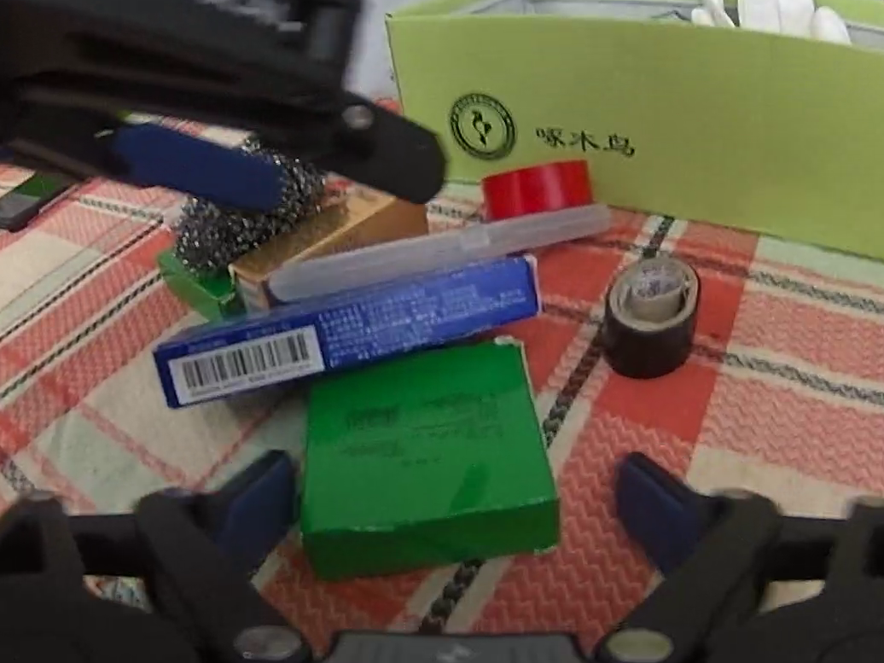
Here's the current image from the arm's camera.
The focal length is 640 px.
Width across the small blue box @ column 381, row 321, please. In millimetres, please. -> 20 millimetres
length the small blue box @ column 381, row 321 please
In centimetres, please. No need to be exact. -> 11 centimetres
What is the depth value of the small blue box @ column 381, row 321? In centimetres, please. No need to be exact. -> 17 centimetres
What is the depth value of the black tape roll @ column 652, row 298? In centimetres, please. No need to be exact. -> 20 centimetres
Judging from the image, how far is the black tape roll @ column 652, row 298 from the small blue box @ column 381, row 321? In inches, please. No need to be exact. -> 4 inches
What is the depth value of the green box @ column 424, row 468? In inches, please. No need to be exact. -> 6 inches
